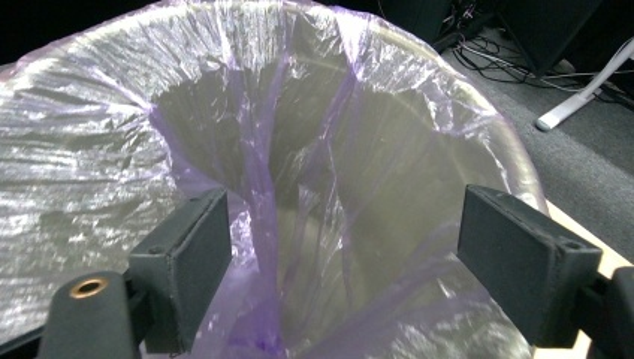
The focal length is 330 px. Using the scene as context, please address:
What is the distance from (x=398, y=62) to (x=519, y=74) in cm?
184.8

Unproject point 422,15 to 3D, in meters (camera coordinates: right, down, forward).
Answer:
(0.467, -0.721, 1.425)

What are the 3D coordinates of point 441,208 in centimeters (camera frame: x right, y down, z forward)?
(6.2, 1.5, 16.1)

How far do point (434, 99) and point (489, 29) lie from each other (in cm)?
211.3

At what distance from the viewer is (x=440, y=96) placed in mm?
160

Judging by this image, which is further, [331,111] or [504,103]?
[504,103]

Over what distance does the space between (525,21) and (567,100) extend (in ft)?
1.387

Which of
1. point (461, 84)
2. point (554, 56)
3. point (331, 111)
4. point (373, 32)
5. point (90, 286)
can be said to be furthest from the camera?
point (554, 56)

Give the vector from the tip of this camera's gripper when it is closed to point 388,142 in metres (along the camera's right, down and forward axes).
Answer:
(0.032, -0.028, 0.074)

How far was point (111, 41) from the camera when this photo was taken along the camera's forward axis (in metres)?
0.158

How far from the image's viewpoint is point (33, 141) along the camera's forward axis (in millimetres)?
141

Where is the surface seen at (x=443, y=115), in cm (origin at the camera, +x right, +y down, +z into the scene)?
(6.2, -3.1, 15.9)

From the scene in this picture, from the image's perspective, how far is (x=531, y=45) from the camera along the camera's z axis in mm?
1501

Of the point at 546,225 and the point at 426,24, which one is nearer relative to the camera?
the point at 546,225

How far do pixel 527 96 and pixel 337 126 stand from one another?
172.6cm

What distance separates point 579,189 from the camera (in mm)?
1256

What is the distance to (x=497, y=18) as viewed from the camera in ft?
5.778

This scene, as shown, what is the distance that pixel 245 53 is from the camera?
19.0 cm

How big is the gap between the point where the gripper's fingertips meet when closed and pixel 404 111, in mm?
86

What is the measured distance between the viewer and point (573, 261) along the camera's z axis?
6.3 centimetres

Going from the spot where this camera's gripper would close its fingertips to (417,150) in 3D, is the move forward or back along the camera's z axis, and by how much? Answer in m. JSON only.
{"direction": "forward", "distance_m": 0.060}

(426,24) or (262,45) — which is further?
(426,24)

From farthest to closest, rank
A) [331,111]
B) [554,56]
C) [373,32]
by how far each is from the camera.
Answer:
[554,56] → [331,111] → [373,32]

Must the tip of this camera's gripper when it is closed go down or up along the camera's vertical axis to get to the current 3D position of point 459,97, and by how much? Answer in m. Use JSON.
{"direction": "up", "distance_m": 0.045}

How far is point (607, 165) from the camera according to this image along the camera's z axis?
134.2cm

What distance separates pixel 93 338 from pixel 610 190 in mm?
1702

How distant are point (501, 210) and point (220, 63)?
165 millimetres
